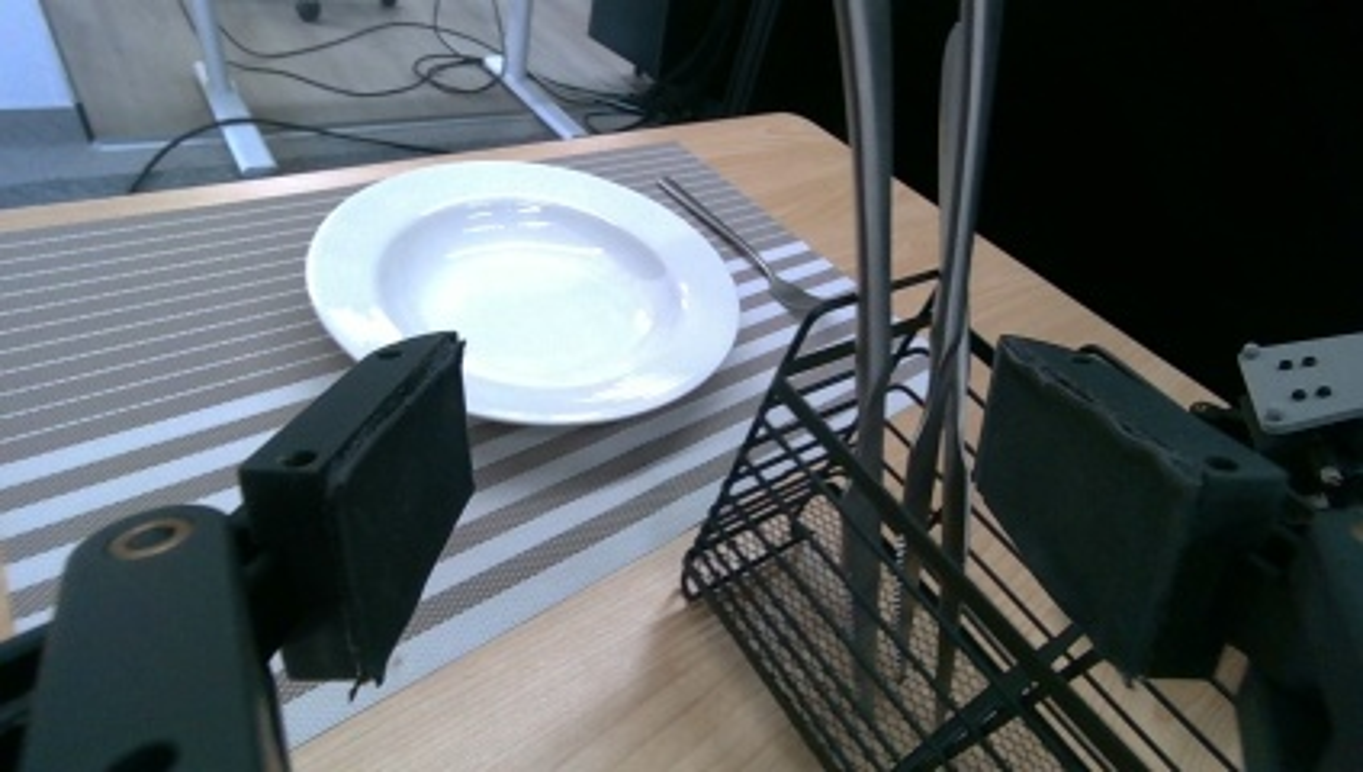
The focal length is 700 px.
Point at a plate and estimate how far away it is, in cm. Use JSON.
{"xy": [512, 252], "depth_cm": 40.0}
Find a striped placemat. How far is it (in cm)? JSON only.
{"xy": [168, 349], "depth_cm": 30.8}
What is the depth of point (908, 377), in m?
0.41
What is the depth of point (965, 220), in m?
0.20
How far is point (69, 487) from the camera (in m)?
0.25
